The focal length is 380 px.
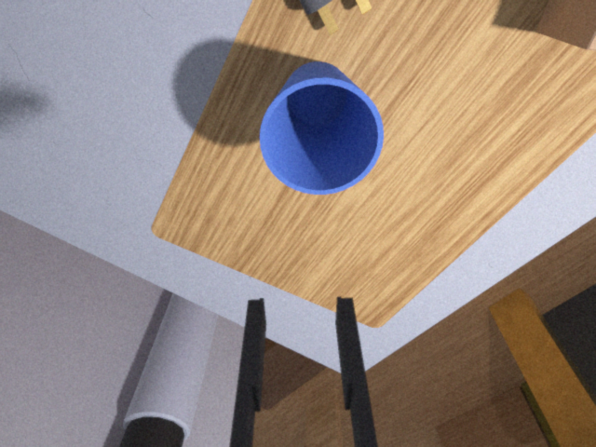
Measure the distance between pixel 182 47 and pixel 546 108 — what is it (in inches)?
10.21

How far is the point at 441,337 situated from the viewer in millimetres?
1825

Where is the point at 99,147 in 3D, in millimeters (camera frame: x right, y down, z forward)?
(-156, -59, 297)

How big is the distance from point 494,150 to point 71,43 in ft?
1.027

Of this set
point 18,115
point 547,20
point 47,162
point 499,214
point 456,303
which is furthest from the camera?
point 456,303

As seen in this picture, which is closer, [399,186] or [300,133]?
[300,133]

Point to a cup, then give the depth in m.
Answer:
(320,131), 0.273 m

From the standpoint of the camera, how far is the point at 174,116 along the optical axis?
0.282 meters

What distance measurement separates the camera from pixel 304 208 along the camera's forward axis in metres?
0.327

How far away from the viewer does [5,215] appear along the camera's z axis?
61.8cm

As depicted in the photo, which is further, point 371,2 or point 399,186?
point 399,186

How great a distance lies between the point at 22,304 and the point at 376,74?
0.575m

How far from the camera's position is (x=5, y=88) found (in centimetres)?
27.1

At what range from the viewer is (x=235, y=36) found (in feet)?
0.819

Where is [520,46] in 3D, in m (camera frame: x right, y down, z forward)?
(0.147, -0.117, 0.250)

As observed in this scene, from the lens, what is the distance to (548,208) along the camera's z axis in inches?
12.75

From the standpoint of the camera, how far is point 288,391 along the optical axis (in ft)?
5.642

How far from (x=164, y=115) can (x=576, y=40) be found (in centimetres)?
26.3
